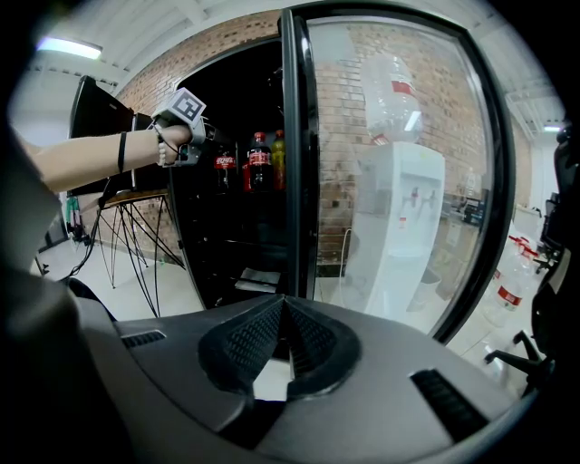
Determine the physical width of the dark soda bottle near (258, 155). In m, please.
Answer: Roughly 0.062 metres.
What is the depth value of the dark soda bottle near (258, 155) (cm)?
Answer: Approximately 33.3 centimetres.
